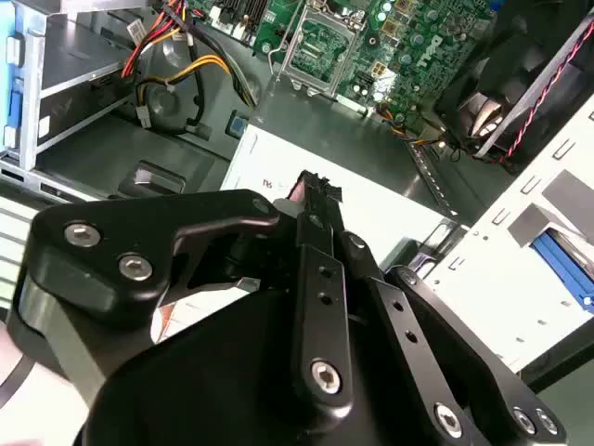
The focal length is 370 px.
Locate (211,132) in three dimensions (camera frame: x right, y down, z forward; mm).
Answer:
(-82, -86, 358)

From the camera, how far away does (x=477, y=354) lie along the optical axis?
94 mm

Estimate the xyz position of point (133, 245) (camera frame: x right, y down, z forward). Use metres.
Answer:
(-0.033, 0.005, 0.075)

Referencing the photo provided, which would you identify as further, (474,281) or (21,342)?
(474,281)

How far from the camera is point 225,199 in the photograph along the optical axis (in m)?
0.107

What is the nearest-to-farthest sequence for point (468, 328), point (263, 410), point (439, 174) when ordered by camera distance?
1. point (263, 410)
2. point (468, 328)
3. point (439, 174)

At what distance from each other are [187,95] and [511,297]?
0.449m

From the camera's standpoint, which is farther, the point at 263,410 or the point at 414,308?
the point at 414,308

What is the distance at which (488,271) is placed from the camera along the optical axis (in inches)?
17.39

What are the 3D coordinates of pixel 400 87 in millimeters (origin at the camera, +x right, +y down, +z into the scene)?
(91, -115, 315)

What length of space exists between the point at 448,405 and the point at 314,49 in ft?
0.965

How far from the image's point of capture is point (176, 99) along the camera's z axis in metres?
0.342

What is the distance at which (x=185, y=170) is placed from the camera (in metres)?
0.319

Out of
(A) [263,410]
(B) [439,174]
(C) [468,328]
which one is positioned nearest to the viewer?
(A) [263,410]

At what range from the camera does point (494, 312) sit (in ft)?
1.567

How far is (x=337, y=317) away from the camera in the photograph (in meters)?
0.079

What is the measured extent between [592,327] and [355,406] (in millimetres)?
2048

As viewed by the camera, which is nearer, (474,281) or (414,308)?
(414,308)

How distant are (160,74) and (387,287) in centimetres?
30.9

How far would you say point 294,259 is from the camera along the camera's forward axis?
9.8 centimetres

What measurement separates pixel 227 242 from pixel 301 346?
0.047 metres

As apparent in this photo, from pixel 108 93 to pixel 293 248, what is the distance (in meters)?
0.254

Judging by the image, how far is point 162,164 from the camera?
0.312m
